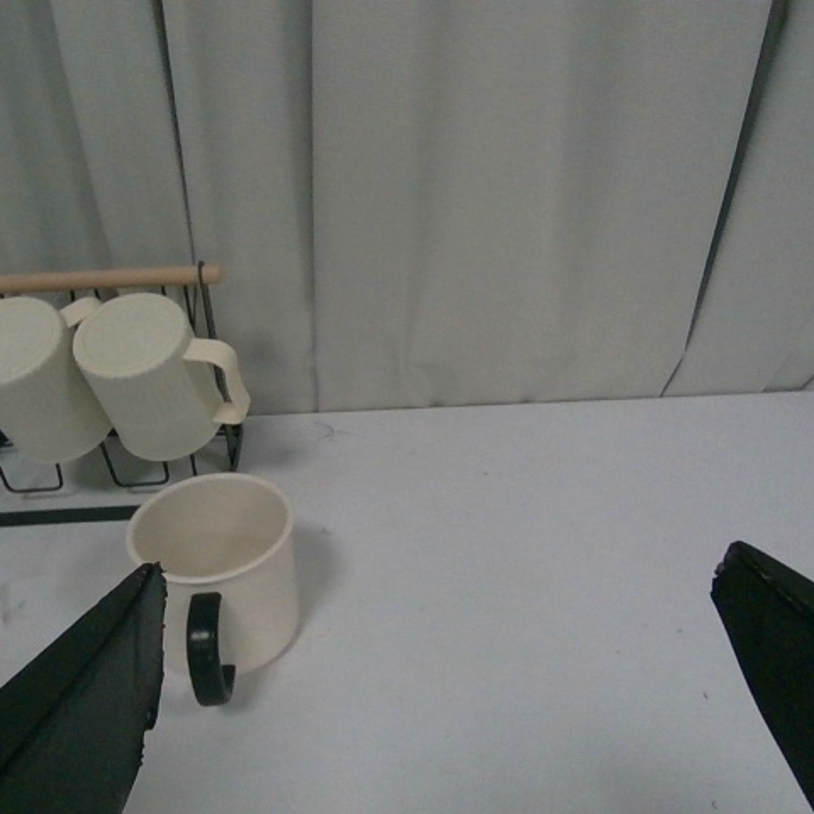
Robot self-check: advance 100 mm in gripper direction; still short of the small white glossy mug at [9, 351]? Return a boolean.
True
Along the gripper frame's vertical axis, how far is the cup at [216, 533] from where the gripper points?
Down by 218 mm.
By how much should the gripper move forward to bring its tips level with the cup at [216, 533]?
267 mm.
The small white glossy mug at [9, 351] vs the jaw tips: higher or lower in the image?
Higher.
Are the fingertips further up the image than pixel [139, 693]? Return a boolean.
True.
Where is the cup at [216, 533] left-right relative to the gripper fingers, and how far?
Left by 102 mm.
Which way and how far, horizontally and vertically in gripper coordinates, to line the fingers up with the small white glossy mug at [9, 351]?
Left by 229 mm, down by 108 mm.
